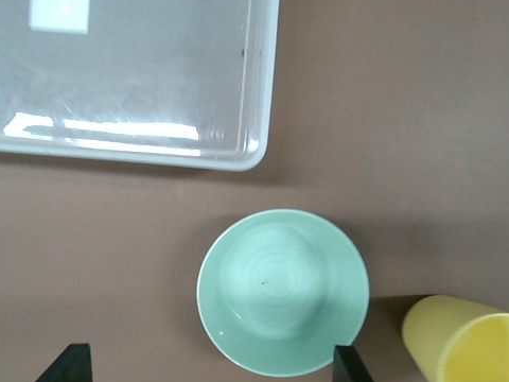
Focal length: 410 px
For the bowl at (282, 284), the width is 4.8 inches.
Going straight from the cup at (492, 363) to the bowl at (282, 284) covers 6.4 inches.
The cup at (492, 363) sits 11.7 inches from the camera.
